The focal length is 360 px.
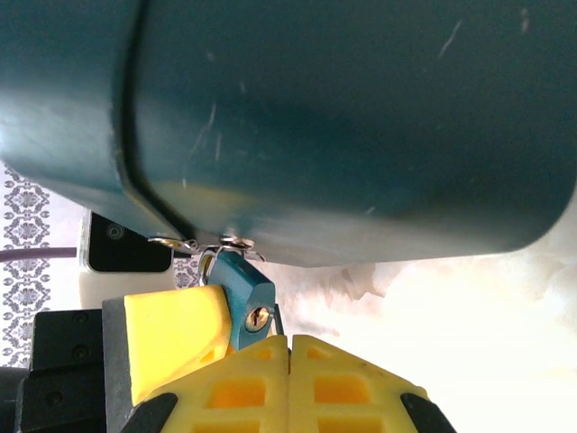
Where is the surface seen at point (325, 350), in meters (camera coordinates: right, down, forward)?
(0.008, 0.030, 0.081)

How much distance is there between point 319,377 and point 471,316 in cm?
9.2

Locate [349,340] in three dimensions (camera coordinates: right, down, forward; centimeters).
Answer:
(3.9, 7.7, 22.7)

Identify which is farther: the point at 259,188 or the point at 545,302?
the point at 545,302

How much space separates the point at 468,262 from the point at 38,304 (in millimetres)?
727

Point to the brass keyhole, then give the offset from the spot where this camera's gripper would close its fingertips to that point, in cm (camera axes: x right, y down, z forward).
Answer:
[259,316], offset (-1.0, -0.7, 1.3)

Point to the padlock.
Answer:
(242, 287)

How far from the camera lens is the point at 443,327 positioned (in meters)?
0.15

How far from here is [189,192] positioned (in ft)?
0.19

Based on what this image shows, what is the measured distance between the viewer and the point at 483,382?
0.13 m

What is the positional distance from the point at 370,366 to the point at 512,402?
8.4 cm

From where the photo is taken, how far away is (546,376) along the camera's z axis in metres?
0.11

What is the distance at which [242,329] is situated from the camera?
105 millimetres

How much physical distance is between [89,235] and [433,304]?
16.1 cm

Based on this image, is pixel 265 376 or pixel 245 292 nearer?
pixel 265 376

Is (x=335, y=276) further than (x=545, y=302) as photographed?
Yes

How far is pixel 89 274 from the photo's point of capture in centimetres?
17.2

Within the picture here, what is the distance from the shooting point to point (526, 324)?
0.378ft

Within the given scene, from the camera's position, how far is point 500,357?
12.5cm
